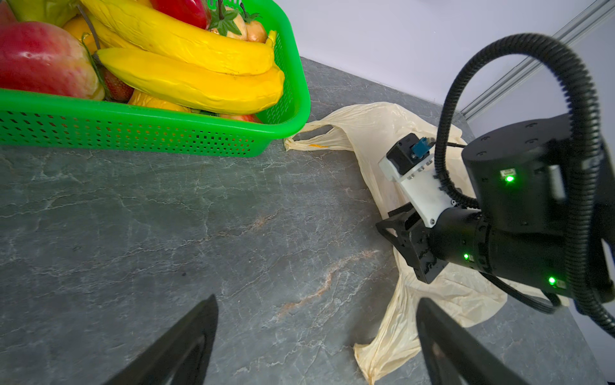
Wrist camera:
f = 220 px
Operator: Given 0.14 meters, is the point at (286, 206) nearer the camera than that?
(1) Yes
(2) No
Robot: (2) No
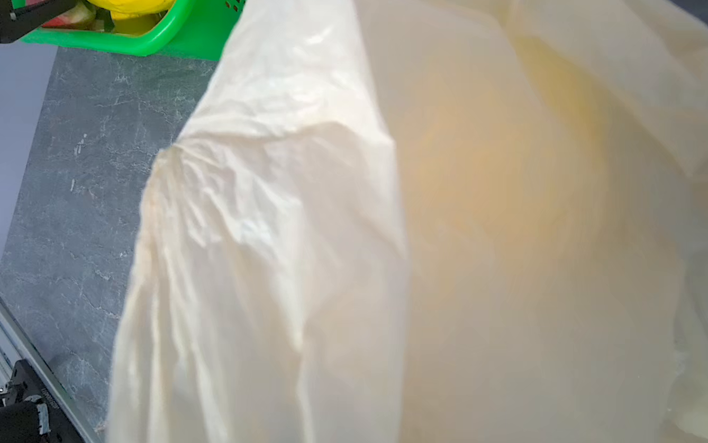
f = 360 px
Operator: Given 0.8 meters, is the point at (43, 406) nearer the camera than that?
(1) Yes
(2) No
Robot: (1) Yes
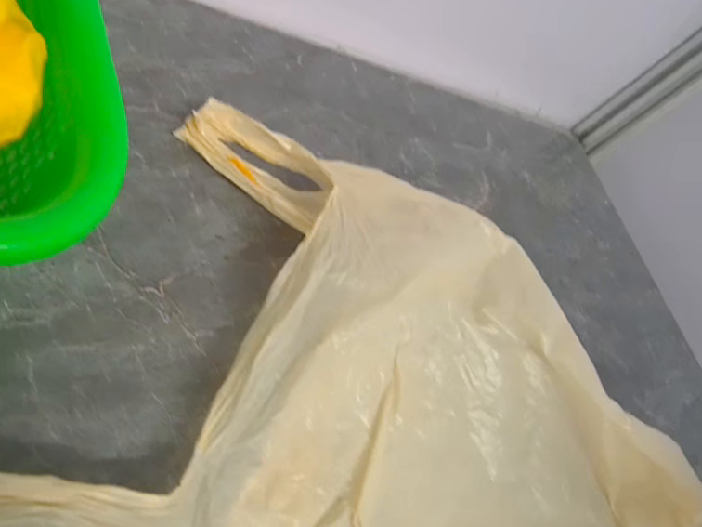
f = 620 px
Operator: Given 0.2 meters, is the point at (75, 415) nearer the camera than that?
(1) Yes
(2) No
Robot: (2) No
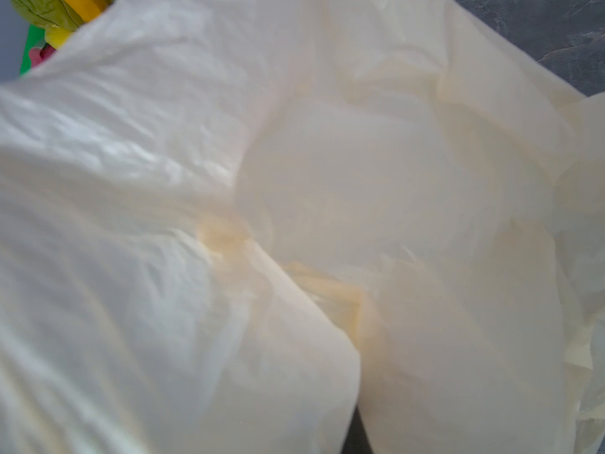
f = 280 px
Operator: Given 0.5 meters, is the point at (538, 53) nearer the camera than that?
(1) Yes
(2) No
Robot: (1) Yes
